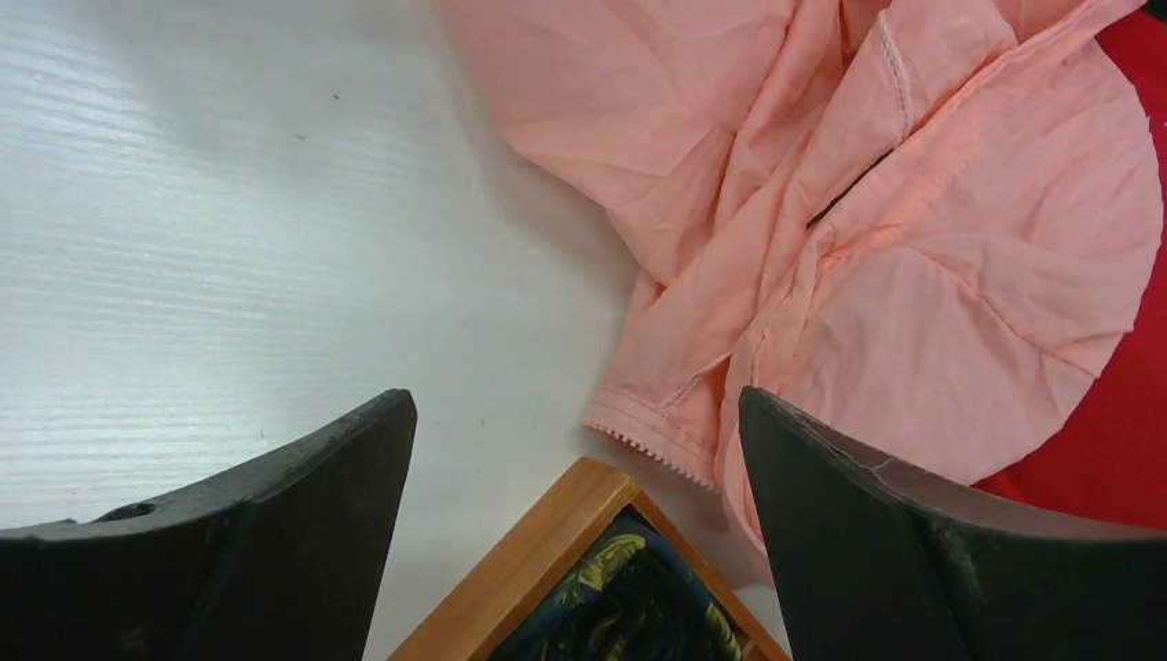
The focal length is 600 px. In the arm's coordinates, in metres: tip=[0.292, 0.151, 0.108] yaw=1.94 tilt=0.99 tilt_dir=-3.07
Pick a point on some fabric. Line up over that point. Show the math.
Fabric: pixel (1091, 474)
Where the gripper would land: (478, 382)
Offset right in the picture ~ 0.188 m
Offset up in the picture ~ -0.031 m
Picture right, in the arm's axes = (cos(yaw), sin(yaw)) = (cos(1.94), sin(1.94)) = (-0.361, 0.933)
Picture up, in the arm's axes = (-sin(yaw), cos(yaw)) = (-0.933, -0.361)
Move = offset right * picture right + offset up * picture up = 0.188 * (-0.361, 0.933) + (-0.031) * (-0.933, -0.361) = (-0.039, 0.187) m
Target = tip + move = (0.292, 0.151) + (-0.039, 0.187) = (0.253, 0.338) m
Distance to move = sqrt((-0.039)**2 + 0.187**2) = 0.191 m
Lined up before the move (within 0.02 m)? 0.191 >= 0.02, so no
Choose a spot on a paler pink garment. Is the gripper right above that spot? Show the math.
Paler pink garment: pixel (913, 296)
Where the gripper would land: (478, 382)
Offset right in the picture ~ 0.122 m
Offset up in the picture ~ 0.030 m
Picture right, in the arm's axes = (cos(yaw), sin(yaw)) = (cos(1.94), sin(1.94)) = (-0.361, 0.933)
Picture up, in the arm's axes = (-sin(yaw), cos(yaw)) = (-0.933, -0.361)
Move = offset right * picture right + offset up * picture up = 0.122 * (-0.361, 0.933) + 0.030 * (-0.933, -0.361) = (-0.072, 0.103) m
Target = tip + move = (0.292, 0.151) + (-0.072, 0.103) = (0.220, 0.254) m
Distance to move = sqrt((-0.072)**2 + 0.103**2) = 0.126 m
Lined up (within 0.02 m)? 0.126 >= 0.02, so no
